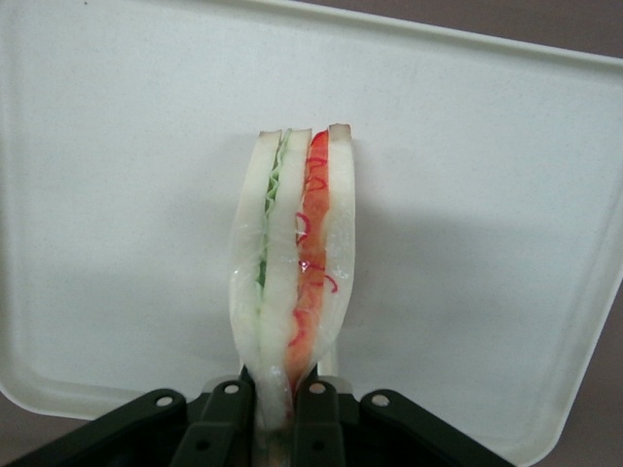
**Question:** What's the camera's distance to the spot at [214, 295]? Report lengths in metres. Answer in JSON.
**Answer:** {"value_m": 0.24}

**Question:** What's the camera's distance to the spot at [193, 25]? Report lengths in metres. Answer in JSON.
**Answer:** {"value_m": 0.20}

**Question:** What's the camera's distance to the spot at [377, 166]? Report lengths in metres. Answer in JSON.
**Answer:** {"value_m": 0.22}

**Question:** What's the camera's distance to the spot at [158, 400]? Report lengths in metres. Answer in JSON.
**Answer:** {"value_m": 0.11}

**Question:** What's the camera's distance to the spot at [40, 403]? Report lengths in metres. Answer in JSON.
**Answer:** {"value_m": 0.25}

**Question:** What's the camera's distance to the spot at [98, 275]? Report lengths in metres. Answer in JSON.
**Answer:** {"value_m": 0.23}

